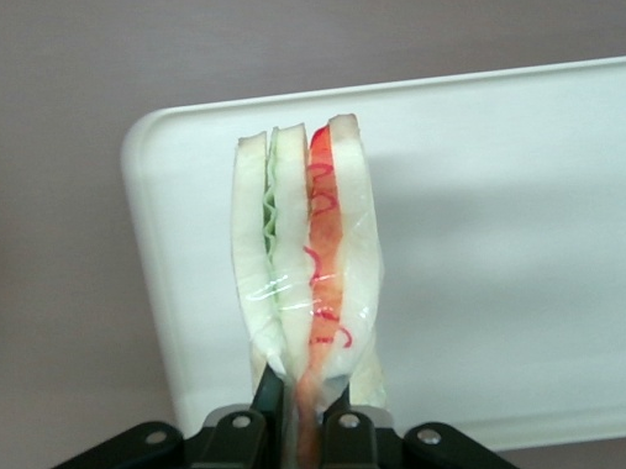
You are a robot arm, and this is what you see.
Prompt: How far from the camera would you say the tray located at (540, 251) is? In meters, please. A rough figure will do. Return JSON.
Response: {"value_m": 0.32}

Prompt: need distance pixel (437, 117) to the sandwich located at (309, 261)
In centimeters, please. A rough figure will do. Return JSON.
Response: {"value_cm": 19}

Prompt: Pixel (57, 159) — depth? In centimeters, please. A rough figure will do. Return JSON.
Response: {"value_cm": 32}

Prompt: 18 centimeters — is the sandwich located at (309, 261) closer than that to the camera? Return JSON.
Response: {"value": true}

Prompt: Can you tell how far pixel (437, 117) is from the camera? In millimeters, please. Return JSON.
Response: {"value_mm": 301}

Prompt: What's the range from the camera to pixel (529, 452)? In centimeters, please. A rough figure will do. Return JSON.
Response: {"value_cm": 35}

